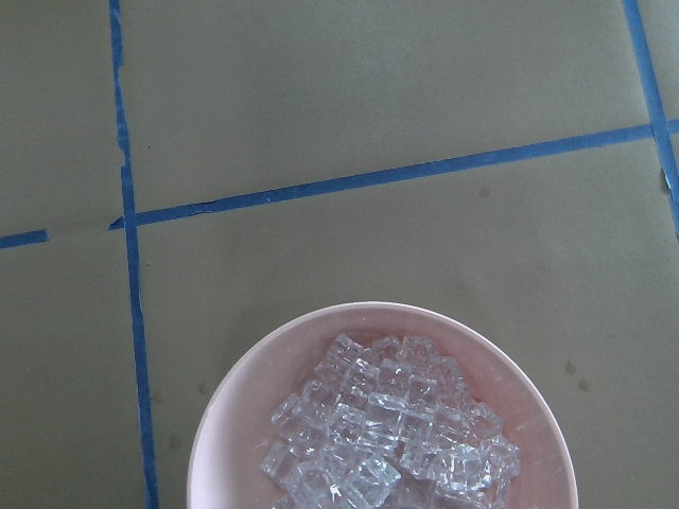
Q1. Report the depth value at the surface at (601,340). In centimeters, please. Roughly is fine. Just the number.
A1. 34

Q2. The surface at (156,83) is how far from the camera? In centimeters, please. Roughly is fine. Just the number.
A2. 40

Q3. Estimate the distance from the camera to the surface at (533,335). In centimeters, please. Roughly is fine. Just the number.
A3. 35

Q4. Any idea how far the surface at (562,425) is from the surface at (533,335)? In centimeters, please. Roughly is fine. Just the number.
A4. 6

